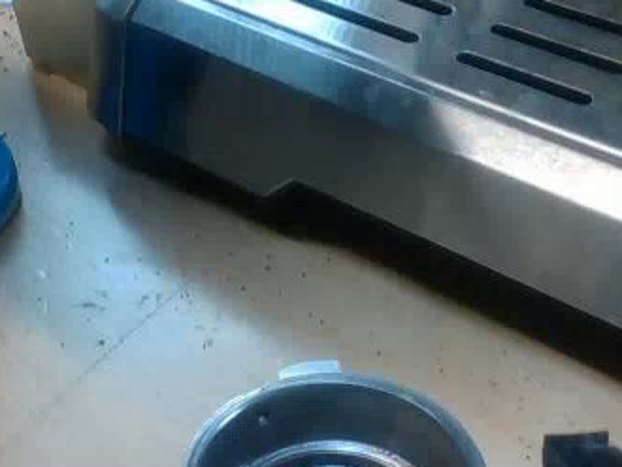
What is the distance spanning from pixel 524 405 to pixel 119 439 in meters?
0.10

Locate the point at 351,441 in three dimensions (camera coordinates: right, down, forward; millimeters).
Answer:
(9, 46, 252)

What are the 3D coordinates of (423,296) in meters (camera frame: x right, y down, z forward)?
(0.030, 0.017, 0.314)

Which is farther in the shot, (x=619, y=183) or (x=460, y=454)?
(x=619, y=183)

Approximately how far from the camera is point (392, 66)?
0.30 metres

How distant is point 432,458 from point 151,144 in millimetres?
148

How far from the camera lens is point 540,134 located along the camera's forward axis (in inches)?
10.76

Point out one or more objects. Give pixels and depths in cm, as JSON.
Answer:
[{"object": "slotted drip tray", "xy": [519, 4], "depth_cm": 31.4}]

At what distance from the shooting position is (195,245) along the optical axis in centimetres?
33.4

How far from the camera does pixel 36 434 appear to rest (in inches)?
11.14

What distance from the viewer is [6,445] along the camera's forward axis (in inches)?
11.05

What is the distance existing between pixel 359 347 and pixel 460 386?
29 millimetres

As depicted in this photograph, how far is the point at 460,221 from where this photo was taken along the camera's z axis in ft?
0.94

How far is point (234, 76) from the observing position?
0.31 metres

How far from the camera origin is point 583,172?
0.27 metres

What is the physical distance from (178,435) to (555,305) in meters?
0.10

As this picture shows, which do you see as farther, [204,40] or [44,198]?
[44,198]

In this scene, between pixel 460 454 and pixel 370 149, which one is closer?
pixel 460 454
